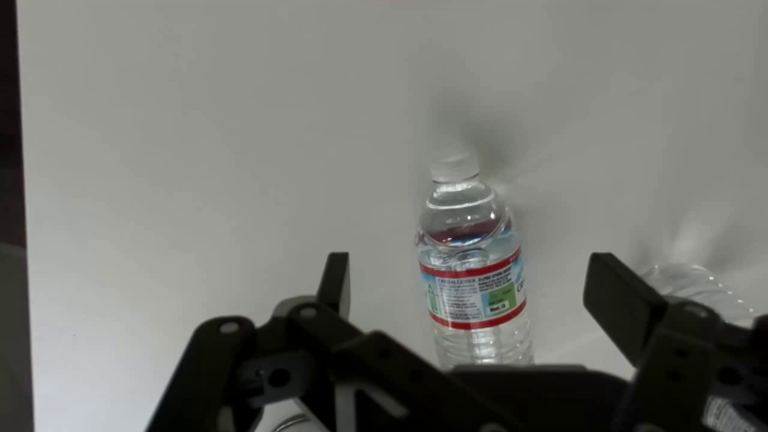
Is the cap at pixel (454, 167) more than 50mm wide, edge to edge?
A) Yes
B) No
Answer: B) No
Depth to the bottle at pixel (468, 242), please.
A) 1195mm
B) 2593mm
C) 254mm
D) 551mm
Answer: C) 254mm
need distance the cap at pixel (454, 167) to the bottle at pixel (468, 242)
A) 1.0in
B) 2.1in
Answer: B) 2.1in
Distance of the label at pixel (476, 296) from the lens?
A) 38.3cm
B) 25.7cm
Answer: B) 25.7cm
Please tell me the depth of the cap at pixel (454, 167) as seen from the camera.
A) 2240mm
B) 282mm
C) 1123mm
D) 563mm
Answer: B) 282mm
